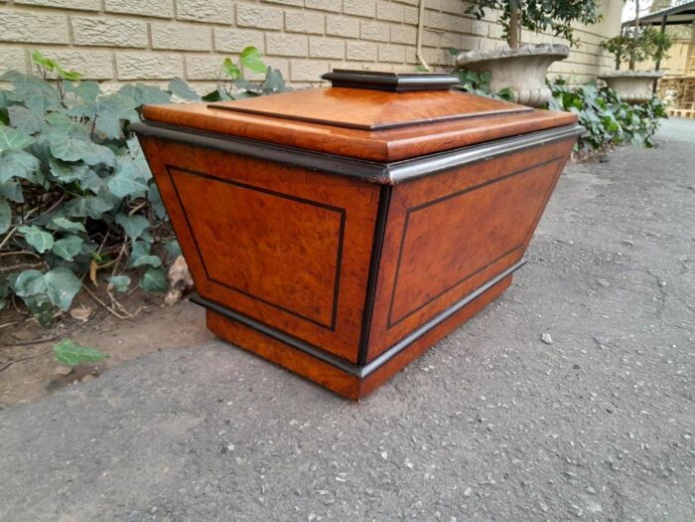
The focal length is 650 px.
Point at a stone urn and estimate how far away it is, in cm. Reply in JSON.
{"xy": [516, 70], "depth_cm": 313.0}
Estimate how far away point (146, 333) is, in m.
1.49
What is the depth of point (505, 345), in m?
1.50
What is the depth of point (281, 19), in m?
2.26
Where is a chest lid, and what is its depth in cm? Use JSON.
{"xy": [366, 117], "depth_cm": 107.1}
